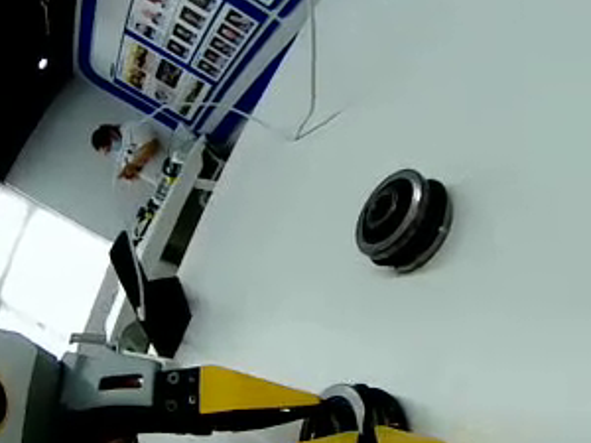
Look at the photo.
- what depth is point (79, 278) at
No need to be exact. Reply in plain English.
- Along the camera's viewing axis, point (79, 278) is 360 cm out.
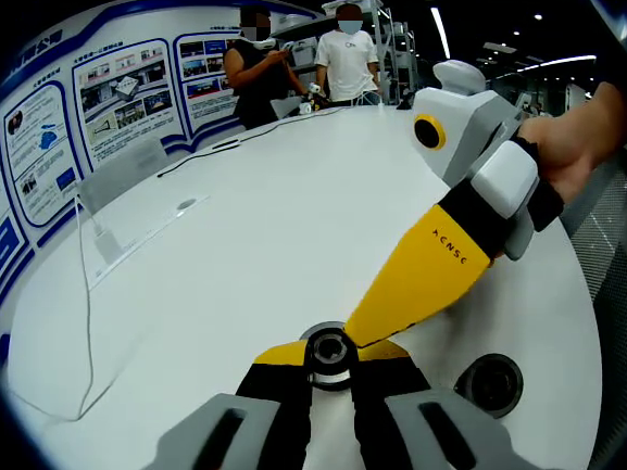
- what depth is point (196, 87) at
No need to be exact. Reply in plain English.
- Along the camera's viewing axis, point (196, 87) is 166 cm out.
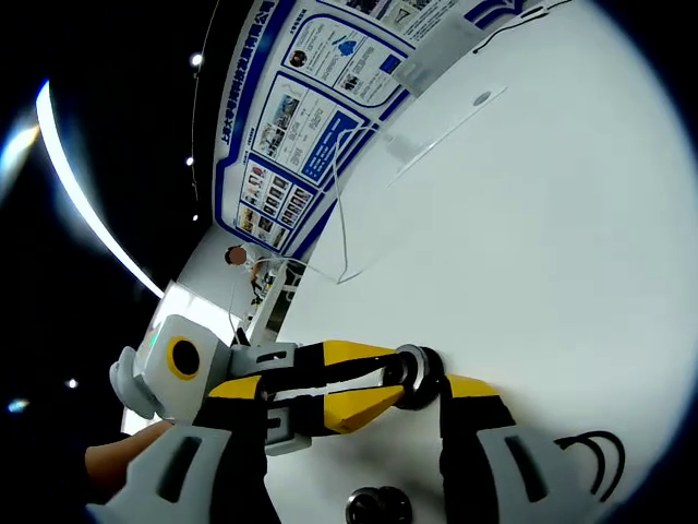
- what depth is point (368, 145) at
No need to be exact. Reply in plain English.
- Along the camera's viewing axis, point (368, 145) is 206 cm out.
